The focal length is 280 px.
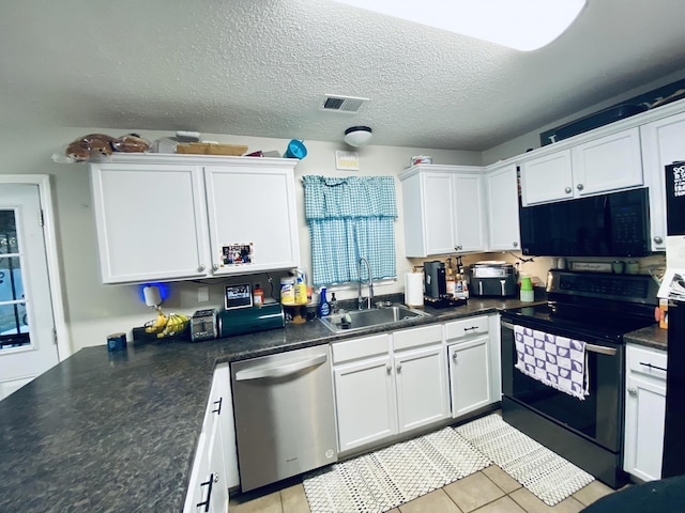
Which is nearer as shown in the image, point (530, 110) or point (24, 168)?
point (24, 168)

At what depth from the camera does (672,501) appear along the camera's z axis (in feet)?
1.86

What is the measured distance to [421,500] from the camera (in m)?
1.57

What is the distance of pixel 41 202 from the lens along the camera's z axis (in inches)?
71.2

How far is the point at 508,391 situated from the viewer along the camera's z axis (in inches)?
83.7

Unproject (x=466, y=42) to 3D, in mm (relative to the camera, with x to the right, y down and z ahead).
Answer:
(585, -1015, 1307)

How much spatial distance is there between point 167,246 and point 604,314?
9.67 feet

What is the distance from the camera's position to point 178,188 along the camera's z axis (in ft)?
5.82

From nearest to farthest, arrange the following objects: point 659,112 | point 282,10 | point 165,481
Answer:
point 165,481, point 282,10, point 659,112

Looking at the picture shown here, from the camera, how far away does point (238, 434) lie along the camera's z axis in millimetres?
1574

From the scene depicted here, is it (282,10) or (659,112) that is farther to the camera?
(659,112)

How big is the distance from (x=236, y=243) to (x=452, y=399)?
1.99 metres

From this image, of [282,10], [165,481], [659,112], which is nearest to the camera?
[165,481]

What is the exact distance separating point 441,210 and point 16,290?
3.20 metres

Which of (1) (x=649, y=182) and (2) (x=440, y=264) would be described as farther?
(2) (x=440, y=264)

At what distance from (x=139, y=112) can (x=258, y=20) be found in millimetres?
1133

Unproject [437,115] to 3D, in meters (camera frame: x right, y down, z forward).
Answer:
(0.71, -1.06, 2.07)

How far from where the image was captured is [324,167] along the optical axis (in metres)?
2.43

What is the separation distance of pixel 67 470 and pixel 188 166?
1.59 metres

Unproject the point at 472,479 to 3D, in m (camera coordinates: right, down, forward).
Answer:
(0.79, 1.36, 1.68)

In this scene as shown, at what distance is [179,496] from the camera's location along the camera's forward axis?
636mm

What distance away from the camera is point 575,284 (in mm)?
2109

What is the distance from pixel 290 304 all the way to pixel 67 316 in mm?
1471
